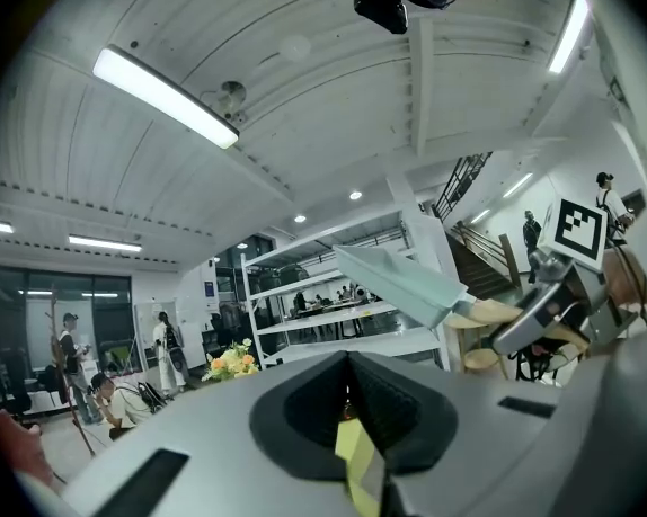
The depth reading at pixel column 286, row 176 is 7 ft.
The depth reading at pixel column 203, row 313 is 13 ft.
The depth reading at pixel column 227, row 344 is 13 ft.
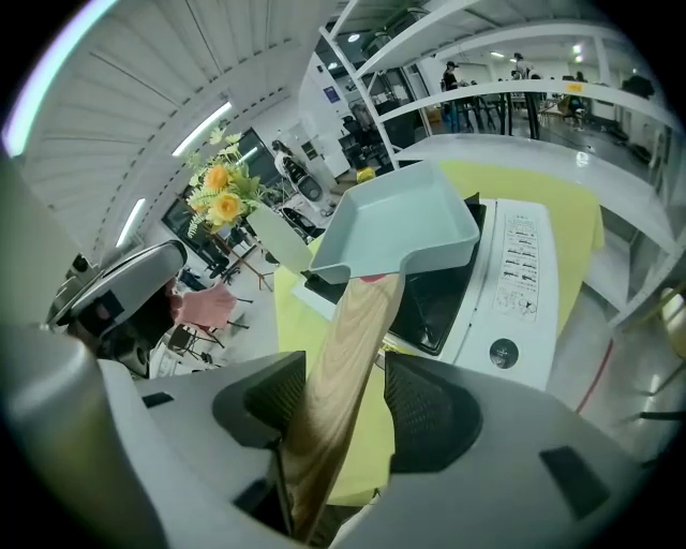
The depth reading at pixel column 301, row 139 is 10 ft.
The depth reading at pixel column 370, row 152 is 11 ft.
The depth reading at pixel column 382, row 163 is 6 ft.
